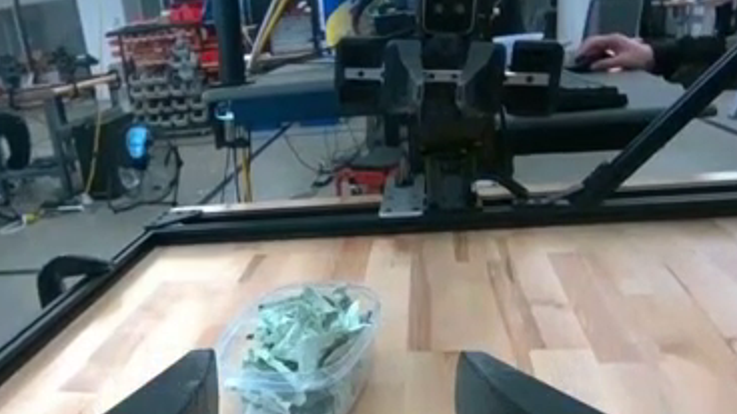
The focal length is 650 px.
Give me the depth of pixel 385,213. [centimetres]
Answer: The camera is 60 centimetres from pixel 385,213.
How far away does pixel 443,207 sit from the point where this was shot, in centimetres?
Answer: Estimated at 61 centimetres.
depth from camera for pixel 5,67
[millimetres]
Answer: Around 3525 millimetres.
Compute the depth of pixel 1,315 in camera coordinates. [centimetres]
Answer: That's 215 centimetres.
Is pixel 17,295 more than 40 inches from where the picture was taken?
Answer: Yes
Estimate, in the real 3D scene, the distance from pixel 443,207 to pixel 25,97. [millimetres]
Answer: Somewhere around 3295 millimetres.
